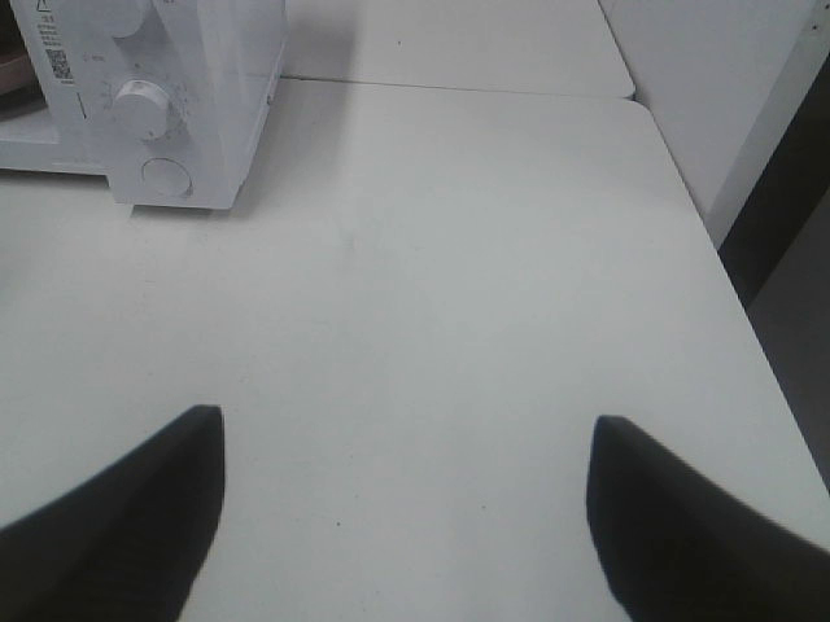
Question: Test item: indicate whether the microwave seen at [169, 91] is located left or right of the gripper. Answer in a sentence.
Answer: For the microwave seen at [169, 91], it's left.

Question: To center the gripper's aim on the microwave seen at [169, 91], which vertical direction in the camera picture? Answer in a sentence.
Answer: Head up to aim at the microwave seen at [169, 91].

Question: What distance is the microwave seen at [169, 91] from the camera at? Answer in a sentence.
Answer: I'd estimate 44 cm.

